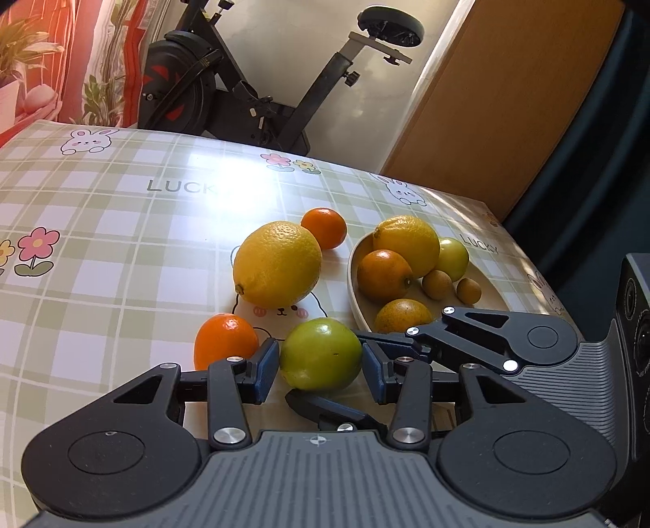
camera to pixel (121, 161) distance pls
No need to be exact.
about 26 cm
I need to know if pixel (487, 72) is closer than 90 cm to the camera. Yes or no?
yes
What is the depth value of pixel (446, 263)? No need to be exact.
about 27 cm
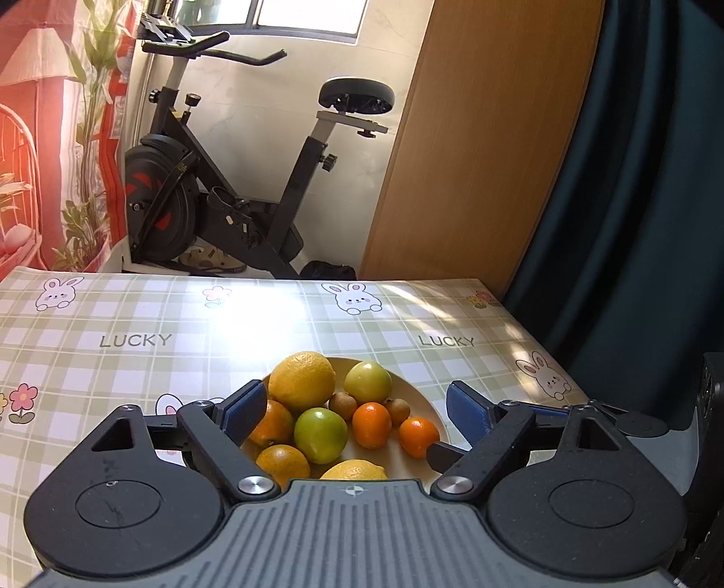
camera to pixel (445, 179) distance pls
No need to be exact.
about 56 cm
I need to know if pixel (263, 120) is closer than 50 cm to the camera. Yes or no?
no
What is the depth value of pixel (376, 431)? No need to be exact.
about 27 cm
